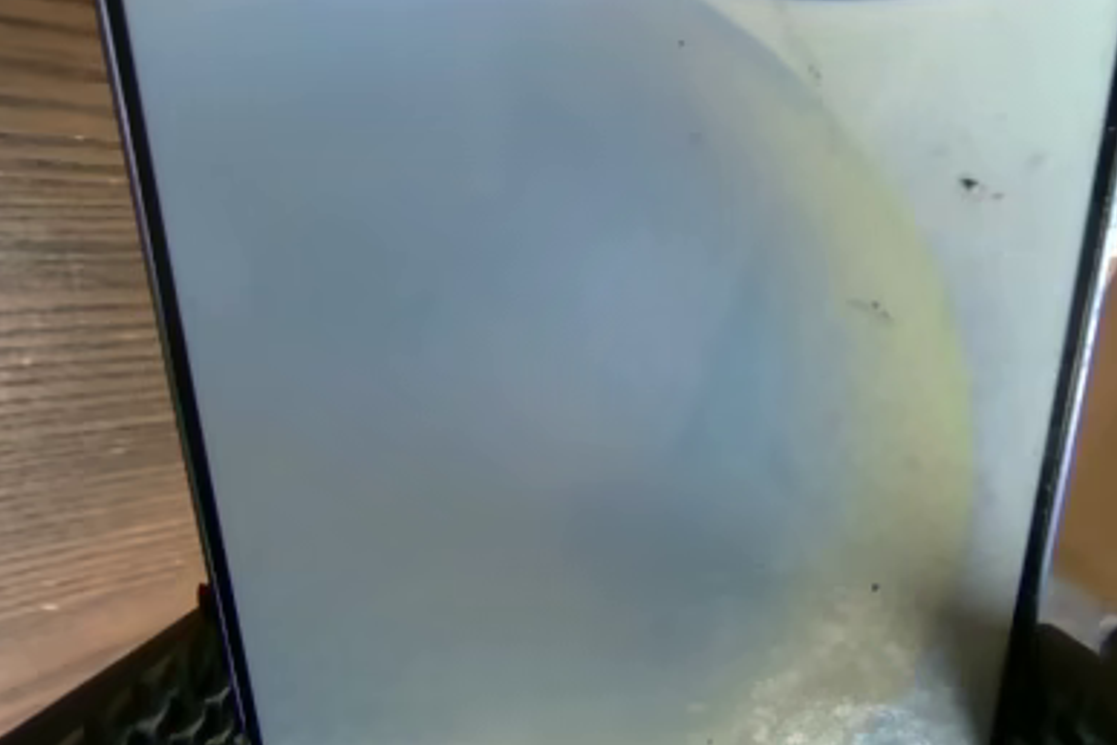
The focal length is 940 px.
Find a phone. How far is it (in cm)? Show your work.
Pixel: (627, 96)
Opposite edges: (163, 329), (1089, 329)
Apparent span = 1089 - 163 = 926 px
Real span ≈ 7.4 cm
Distance from the camera = focal length * real span / apparent span = 940 * 7.4 / 926 = 7.5 cm
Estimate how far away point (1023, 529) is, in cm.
8.2
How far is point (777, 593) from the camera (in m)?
0.08
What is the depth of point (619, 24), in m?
0.07
